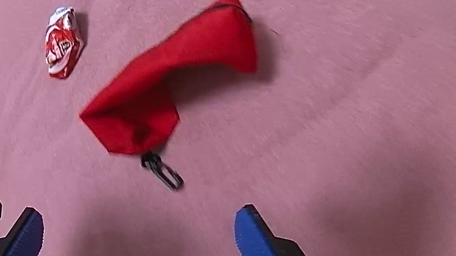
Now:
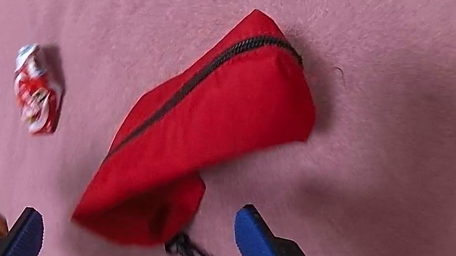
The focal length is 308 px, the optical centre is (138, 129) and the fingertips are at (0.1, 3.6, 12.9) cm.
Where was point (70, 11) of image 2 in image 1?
out of view
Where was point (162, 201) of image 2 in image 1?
[144, 123]
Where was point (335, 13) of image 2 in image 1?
[286, 10]
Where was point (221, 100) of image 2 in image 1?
[197, 33]
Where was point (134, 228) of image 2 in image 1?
[120, 135]
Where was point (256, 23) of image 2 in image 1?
out of view
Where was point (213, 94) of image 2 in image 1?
[193, 30]
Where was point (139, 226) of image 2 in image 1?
[124, 135]
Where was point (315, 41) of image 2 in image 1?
[270, 25]
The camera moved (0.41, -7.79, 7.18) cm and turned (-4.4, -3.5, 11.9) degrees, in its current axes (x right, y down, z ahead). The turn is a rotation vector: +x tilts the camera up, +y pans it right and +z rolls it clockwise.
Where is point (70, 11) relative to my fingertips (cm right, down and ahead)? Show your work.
Same point in image 1: out of view, so can't triangulate
Estimated depth: about 26.8 cm
Right of the camera: about -6.3 cm
Down from the camera: about -11.1 cm
From the fingertips = (right, down, depth) - fingertips = (-6.3, -11.1, 26.8) - (0.1, 3.6, 12.9) = (-6.4, -14.7, 13.9) cm
Between the fingers? no
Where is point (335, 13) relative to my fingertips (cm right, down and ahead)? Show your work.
Same point in image 1: (286, 10)
Lens distortion: too large to triangulate
Estimated depth: about 13.6 cm
Right of the camera: about 10.9 cm
Down from the camera: about -6.4 cm
From the fingertips = (right, down, depth) - fingertips = (10.9, -6.4, 13.6) - (0.1, 3.6, 12.9) = (10.8, -10.0, 0.7) cm
Between the fingers? no
